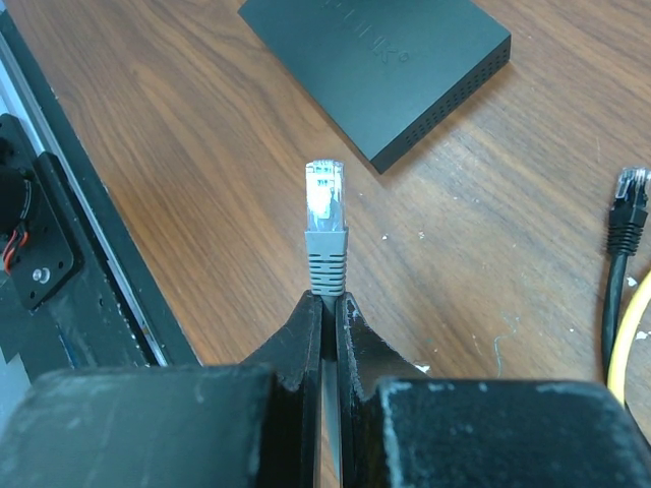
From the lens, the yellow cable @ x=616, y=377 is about 18cm away.
